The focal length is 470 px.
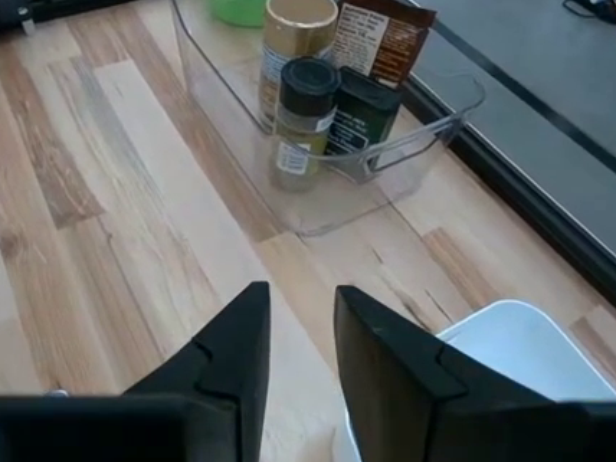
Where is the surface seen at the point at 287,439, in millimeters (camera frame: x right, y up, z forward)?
(-14, -133, 300)

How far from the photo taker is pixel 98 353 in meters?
0.309

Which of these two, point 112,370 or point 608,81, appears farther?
point 608,81

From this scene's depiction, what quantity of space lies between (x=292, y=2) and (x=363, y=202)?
0.178 m

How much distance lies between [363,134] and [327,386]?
0.655 ft

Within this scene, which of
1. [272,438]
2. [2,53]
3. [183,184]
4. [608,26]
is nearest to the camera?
[272,438]

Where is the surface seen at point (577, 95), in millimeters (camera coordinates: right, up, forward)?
(1158, 586, 2129)

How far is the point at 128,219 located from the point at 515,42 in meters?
2.437

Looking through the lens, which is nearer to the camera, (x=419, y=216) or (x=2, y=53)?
(x=419, y=216)

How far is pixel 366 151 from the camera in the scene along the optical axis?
0.302 m

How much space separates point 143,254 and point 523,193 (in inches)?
13.02

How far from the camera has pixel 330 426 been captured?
0.309 metres

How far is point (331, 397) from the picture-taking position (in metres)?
0.320

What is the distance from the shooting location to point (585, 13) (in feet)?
8.393

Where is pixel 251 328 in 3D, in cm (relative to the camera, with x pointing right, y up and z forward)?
(-1.0, -1.6, 7.9)

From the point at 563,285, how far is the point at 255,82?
0.344 metres

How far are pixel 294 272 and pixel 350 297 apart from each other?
0.903ft

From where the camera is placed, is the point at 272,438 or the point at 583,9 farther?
the point at 583,9

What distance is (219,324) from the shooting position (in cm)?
8.0

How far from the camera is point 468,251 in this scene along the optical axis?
1.338 feet

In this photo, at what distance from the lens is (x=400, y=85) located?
0.422m

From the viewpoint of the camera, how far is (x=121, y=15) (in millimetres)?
532

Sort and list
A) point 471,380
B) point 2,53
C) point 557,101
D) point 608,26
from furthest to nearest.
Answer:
point 608,26, point 557,101, point 2,53, point 471,380
